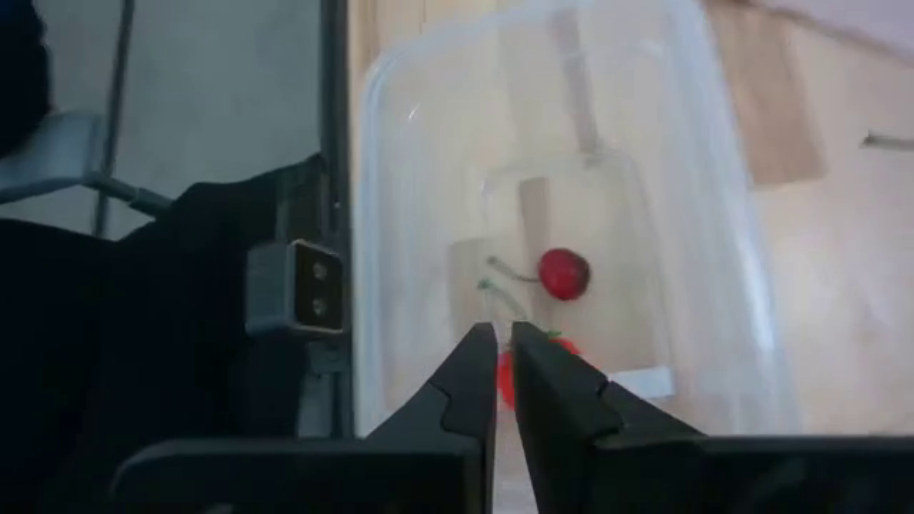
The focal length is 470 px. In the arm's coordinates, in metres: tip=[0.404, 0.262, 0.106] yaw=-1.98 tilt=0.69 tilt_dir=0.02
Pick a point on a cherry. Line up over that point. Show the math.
Cherry: at (563, 264)
Going straight down, the gripper lands at: (563, 359)
Error right in the picture ≈ 0.004 m
Error up in the picture ≈ 0.042 m
Picture right, in the arm's axes = (cos(yaw), sin(yaw)) = (cos(-1.98), sin(-1.98)) = (-0.398, -0.917)
Picture up, in the arm's axes = (-sin(yaw), cos(yaw)) = (0.917, -0.398)
Move = error right · picture right + error up · picture up = 0.004 · (-0.398, -0.917) + 0.042 · (0.917, -0.398) = (0.037, -0.020) m
Target = tip + move = (0.404, 0.262) + (0.037, -0.020) = (0.441, 0.242) m
Distance to move = √(0.037² + (-0.020)²) = 0.042 m
Lined up before the move (within 0.02 m)? 0.042 ≥ 0.02, so no
